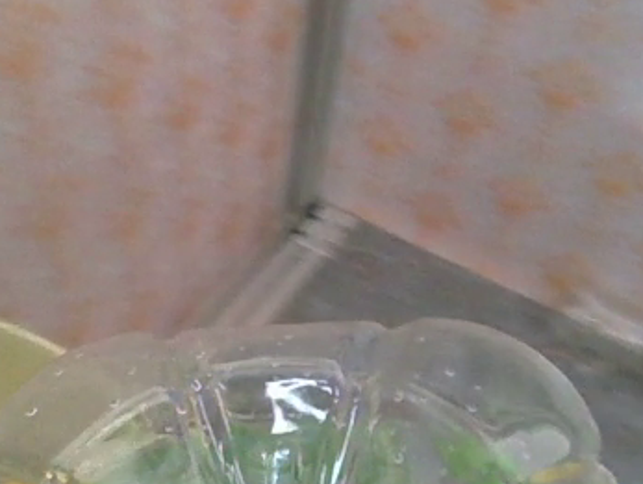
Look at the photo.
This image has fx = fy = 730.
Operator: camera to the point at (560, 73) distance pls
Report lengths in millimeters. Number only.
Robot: 609
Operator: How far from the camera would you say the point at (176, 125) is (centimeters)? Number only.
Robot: 55.3
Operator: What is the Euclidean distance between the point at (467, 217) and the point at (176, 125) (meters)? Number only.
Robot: 0.328
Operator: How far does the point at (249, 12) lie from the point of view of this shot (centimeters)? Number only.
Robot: 57.3
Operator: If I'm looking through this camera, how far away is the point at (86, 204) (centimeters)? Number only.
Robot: 49.4
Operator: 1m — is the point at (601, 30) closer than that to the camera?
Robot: Yes
